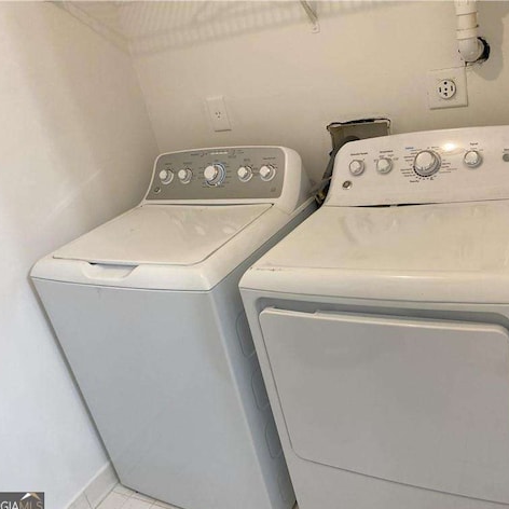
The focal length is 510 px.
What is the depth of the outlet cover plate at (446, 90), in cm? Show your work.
Edges: (448, 68), (448, 108)
True size ≈ 10.8 cm
Apparent size = 108 - 68 = 40 px
Depth = focal length · true size / apparent size = 510 · 10.8 / 40 = 137.7 cm
